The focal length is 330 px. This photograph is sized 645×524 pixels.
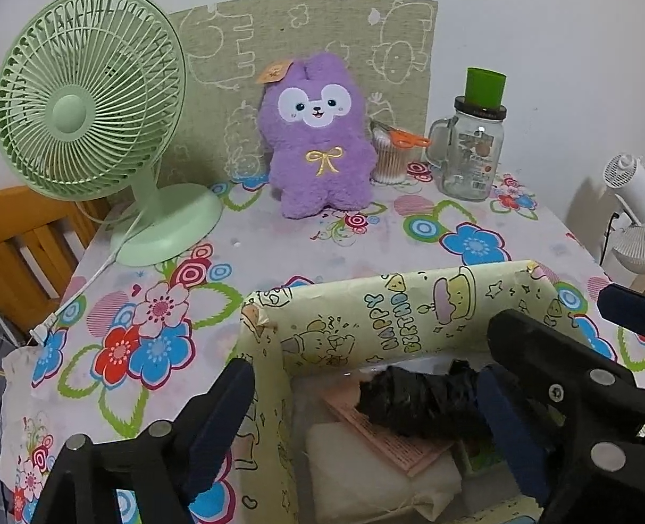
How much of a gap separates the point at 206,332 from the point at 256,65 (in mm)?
360

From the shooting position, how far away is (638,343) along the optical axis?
223mm

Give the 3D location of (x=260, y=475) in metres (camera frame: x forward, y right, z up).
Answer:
(0.118, -0.030, -0.091)

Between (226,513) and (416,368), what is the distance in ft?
0.584

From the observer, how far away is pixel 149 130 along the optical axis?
0.849 feet

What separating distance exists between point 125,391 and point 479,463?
0.287 m

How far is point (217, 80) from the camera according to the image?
0.404m

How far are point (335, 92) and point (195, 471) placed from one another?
0.412 metres

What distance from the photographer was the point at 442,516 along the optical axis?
150mm

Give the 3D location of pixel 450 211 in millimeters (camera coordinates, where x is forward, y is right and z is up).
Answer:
(410, 170, 69)

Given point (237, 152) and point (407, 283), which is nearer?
point (407, 283)

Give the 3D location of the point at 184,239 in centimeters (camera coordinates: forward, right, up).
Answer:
(38.1, -17.2, 2.8)

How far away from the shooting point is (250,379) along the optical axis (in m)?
0.107

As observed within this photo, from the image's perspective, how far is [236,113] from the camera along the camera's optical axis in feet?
1.457

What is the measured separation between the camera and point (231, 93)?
0.421 metres

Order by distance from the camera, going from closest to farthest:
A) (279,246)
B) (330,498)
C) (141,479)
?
(141,479), (330,498), (279,246)

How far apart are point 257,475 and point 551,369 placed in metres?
0.119

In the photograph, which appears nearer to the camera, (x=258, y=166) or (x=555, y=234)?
(x=555, y=234)

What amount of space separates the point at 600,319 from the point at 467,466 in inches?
9.66

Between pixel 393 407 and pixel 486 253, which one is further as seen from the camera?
pixel 486 253

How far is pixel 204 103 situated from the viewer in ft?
1.390

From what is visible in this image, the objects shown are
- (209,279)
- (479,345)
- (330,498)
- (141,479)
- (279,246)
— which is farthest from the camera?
(279,246)

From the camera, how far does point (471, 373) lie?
0.179m
